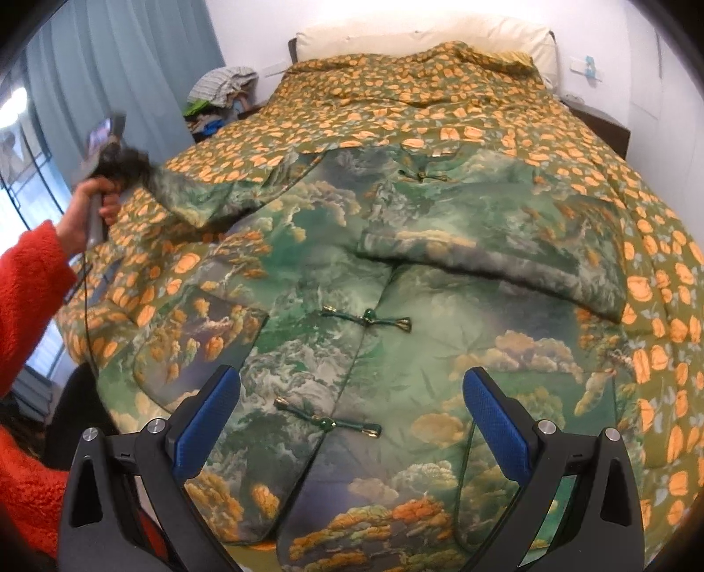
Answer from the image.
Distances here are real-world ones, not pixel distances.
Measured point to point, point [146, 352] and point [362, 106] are 107.1 cm apart.
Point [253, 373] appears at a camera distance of 22.6 cm.
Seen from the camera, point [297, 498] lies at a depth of 14.6 cm.
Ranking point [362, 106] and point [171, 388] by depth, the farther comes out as point [362, 106].
